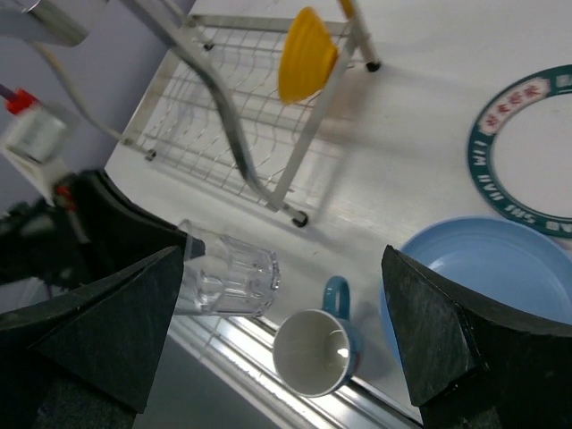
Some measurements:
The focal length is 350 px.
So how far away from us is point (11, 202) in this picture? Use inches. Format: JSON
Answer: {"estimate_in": 27.0}
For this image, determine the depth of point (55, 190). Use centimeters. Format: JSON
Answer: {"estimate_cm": 26.7}
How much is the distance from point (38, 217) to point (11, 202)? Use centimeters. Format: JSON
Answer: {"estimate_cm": 53.5}
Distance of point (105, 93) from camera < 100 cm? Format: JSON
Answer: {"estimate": true}
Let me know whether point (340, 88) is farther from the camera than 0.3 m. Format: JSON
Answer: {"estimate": true}
